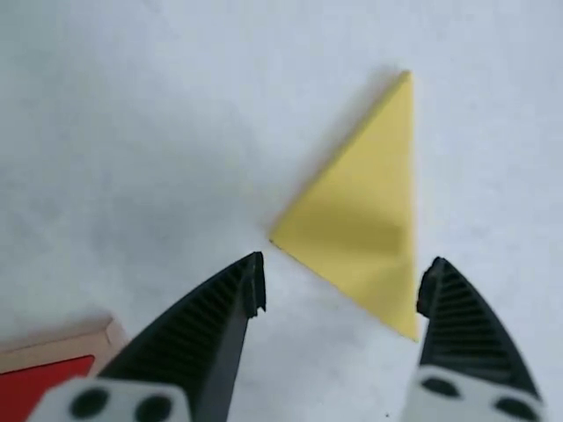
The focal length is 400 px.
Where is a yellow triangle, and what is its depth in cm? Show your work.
Position in the image: (365, 207)
Edge pixels: (286, 209), (415, 206)
Size in pixels = √((415 − 286)² + (209 − 206)²) = 129 px
Actual size ≈ 4.5 cm
Distance = focal length × actual size ÷ size in pixels = 400 × 4.5 ÷ 129 = 14.0 cm
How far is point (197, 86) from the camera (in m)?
0.128
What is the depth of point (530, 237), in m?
0.144
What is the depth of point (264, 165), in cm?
13.7
